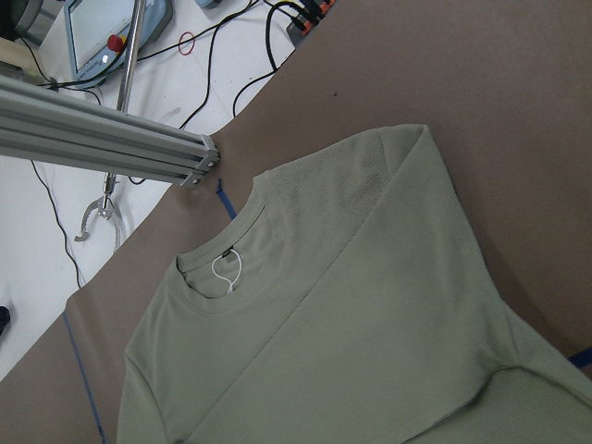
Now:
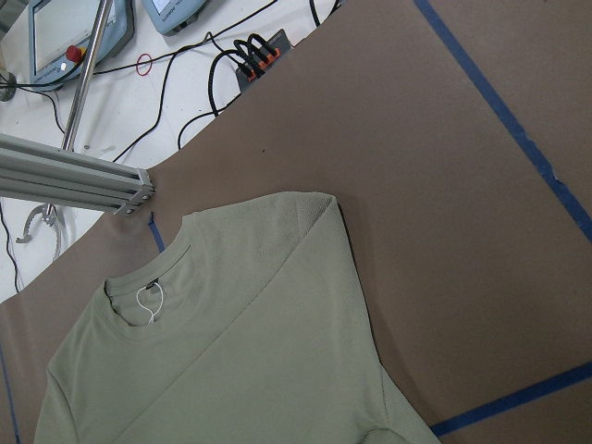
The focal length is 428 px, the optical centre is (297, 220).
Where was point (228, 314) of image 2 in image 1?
[315, 271]
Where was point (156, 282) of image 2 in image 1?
[232, 249]
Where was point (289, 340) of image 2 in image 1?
[389, 288]
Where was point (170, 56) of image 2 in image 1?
[213, 30]
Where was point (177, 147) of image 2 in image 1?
[232, 116]
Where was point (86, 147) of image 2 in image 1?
hidden
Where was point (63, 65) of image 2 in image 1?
[104, 57]
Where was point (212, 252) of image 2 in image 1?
[289, 208]
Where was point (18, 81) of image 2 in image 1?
[61, 82]
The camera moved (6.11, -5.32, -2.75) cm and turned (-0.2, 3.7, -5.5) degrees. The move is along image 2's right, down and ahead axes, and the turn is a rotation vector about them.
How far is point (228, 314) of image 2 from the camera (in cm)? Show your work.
In image 1: (315, 271)
Lens distortion: small
Corrected for the turn = (315, 271) rotated by (0.2, -3.7, 5.5) degrees = (282, 270)
Parallax in x = 282 − 228 = 54 px
Pixels from centre = 282 − 297 = -15 px
Depth = (focal length × move right − pixels from centre × move ahead) ÷ parallax = (428 × 6.11 − (-15) × (-2.75)) ÷ 54 = (2615.08 − 41.25) ÷ 54 = 2573.83 ÷ 54 = 47.7 cm
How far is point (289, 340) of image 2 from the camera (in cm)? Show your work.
In image 1: (389, 288)
Lens distortion: small
Corrected for the turn = (389, 288) rotated by (0.2, -3.7, 5.5) degrees = (354, 293)
Parallax in x = 354 − 289 = 65 px
Pixels from centre = 354 − 297 = 57 px
Depth = (focal length × move right − pixels from centre × move ahead) ÷ parallax = (428 × 6.11 − 57 × (-2.75)) ÷ 65 = (2615.08 − (-156.75)) ÷ 65 = 2771.83 ÷ 65 = 42.6 cm
